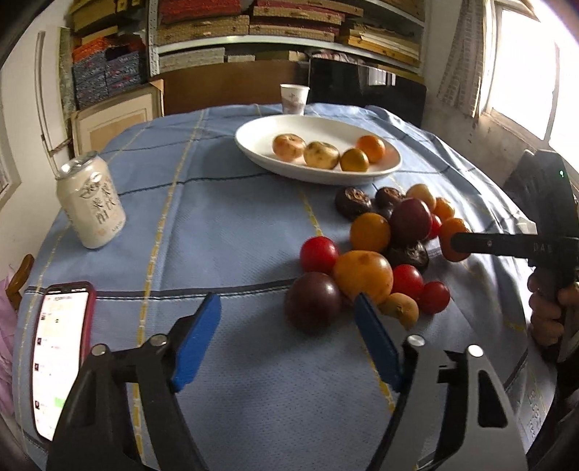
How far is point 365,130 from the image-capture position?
1.246 ft

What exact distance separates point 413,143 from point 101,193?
1.963ft

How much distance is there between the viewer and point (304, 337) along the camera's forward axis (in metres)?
0.139

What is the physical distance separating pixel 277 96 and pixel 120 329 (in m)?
1.406

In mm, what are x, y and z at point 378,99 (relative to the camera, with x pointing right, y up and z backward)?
(604, 918, -1226)

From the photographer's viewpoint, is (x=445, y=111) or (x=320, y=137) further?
(x=445, y=111)

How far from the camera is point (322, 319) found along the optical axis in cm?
12.4

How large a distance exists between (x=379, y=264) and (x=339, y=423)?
4.14 inches

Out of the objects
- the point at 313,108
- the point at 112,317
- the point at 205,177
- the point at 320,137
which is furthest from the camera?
the point at 313,108

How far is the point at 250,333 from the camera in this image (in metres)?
0.139

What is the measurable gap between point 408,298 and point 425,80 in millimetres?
1962

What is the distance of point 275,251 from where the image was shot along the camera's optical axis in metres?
0.194

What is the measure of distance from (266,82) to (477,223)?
1306mm

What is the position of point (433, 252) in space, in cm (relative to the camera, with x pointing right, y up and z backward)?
(15.8, -1.7, -20.8)

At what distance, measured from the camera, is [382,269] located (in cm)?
13.8

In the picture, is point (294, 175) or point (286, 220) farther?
point (294, 175)

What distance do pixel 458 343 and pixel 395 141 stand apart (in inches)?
18.94

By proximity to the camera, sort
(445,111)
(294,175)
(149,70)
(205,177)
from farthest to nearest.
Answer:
(445,111) → (149,70) → (205,177) → (294,175)

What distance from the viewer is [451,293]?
0.166m

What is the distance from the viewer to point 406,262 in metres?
0.173

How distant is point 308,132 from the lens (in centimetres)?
40.2

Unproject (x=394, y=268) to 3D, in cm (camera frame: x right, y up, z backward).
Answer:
(8.5, -2.6, -16.5)
